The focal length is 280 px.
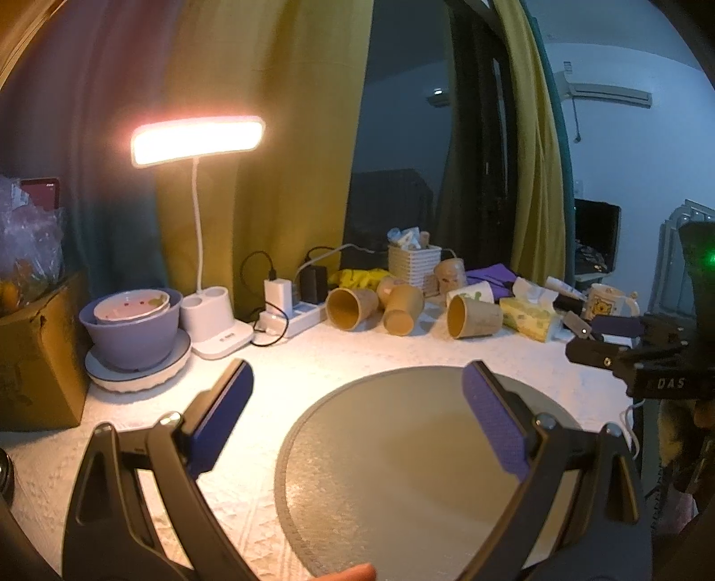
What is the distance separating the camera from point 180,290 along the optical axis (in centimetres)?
37.9

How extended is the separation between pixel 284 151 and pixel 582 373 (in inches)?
23.85

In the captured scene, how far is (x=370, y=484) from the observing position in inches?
7.00

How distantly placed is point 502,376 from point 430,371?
0.333 feet

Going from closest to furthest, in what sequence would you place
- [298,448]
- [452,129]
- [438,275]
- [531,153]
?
[298,448]
[438,275]
[531,153]
[452,129]

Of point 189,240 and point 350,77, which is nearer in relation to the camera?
point 189,240

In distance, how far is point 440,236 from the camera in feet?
4.023

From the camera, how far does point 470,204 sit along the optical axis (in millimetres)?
1155

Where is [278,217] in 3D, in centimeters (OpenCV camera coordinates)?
(-13.7, -12.8, 46.4)

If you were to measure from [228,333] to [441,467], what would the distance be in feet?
1.166

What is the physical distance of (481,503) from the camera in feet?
0.486

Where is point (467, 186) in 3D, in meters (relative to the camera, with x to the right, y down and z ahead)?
(0.524, -0.483, 1.147)

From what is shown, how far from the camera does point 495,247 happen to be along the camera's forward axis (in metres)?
1.118

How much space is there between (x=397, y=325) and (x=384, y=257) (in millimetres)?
259

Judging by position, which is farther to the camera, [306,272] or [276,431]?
[306,272]

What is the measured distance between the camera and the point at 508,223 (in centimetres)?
106.1

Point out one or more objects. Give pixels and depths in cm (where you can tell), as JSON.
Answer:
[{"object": "grey round mat", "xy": [402, 469], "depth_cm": 19.2}, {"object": "cardboard box", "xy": [40, 349]}]

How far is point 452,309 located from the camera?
461 millimetres
